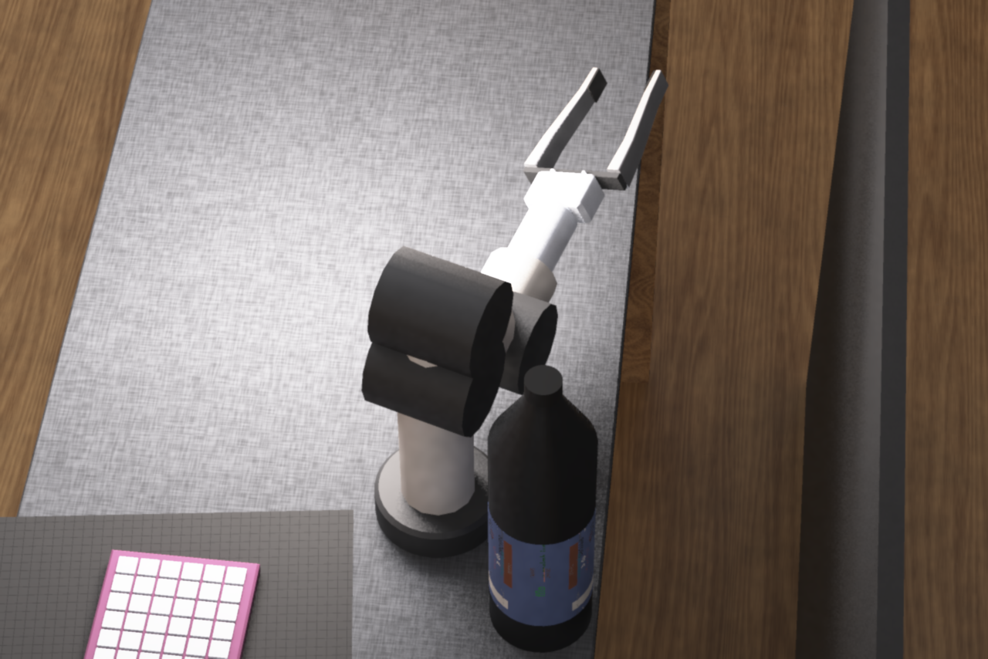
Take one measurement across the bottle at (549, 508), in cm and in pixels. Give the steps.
Physical size: about 8.6 cm
Edges: (488, 508), (595, 508)
Apparent size = 595 - 488 = 107 px
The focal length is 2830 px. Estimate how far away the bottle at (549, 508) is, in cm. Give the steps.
Distance = focal length * physical size / apparent size = 2830 * 8.6 / 107 = 227.5 cm
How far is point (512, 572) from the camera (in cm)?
231.7
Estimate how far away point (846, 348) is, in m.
2.824
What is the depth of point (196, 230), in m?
2.708
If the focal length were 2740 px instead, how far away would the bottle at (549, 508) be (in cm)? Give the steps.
Distance = focal length * physical size / apparent size = 2740 * 8.6 / 107 = 220.2 cm
